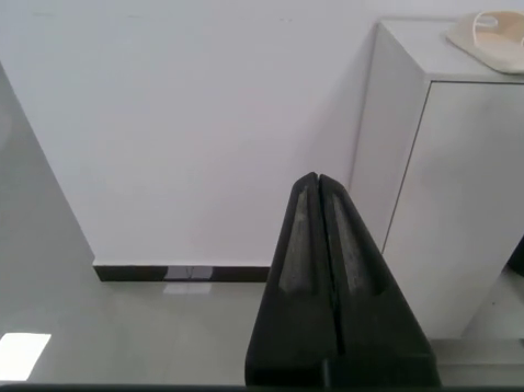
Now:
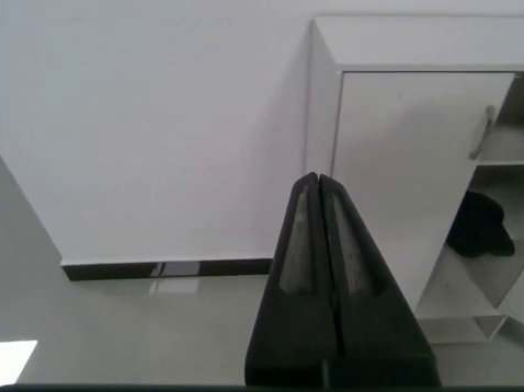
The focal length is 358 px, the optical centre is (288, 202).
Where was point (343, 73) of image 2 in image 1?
[431, 83]
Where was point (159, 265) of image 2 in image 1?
[190, 269]
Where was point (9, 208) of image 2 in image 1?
[38, 203]
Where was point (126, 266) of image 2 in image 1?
[158, 269]
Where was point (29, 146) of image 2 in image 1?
[71, 143]
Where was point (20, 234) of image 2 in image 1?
[49, 231]
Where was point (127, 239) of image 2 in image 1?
[161, 241]
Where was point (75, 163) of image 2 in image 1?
[116, 163]
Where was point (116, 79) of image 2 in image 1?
[167, 77]
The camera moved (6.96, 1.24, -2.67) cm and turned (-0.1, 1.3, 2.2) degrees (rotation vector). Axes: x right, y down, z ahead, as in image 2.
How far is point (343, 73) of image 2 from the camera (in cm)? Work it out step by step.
Match in image 1: (431, 83)
Lens distortion: small
With the camera's turn undone = (431, 83) rotated by (0.1, -1.3, -2.2) degrees = (417, 78)
Shift in x = 417 - 343 = 74 px
Pixels from centre = 417 - 288 = 129 px
Depth = (focal length * move right - pixels from centre * move ahead) / shift = (358 * 6.96 - 129 * (-2.67)) / 74 = (2491.68 - (-344.43)) / 74 = 2836.11 / 74 = 38.3 cm
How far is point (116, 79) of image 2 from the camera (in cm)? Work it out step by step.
Match in image 1: (167, 77)
Lens distortion: small
With the camera's turn undone = (167, 77) rotated by (0.1, -1.3, -2.2) degrees = (153, 80)
Shift in x = 153 - 116 = 37 px
Pixels from centre = 153 - 288 = -135 px
Depth = (focal length * move right - pixels from centre * move ahead) / shift = (358 * 6.96 - (-135) * (-2.67)) / 37 = (2491.68 - 360.45) / 37 = 2131.23 / 37 = 57.6 cm
